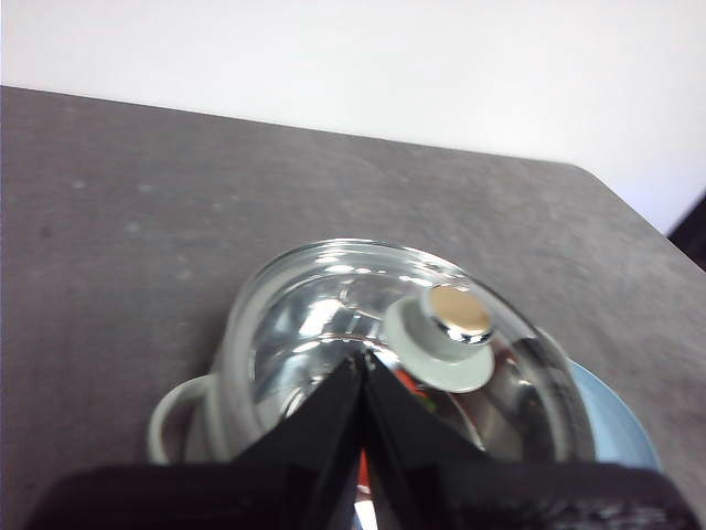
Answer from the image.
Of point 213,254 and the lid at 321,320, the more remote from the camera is point 213,254.
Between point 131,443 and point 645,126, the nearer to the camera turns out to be point 131,443.
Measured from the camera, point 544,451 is 338mm away.
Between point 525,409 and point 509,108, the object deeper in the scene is point 509,108.
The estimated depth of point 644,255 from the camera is 903mm.
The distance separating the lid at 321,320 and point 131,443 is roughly 159mm.
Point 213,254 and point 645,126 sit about 1021mm from each other.
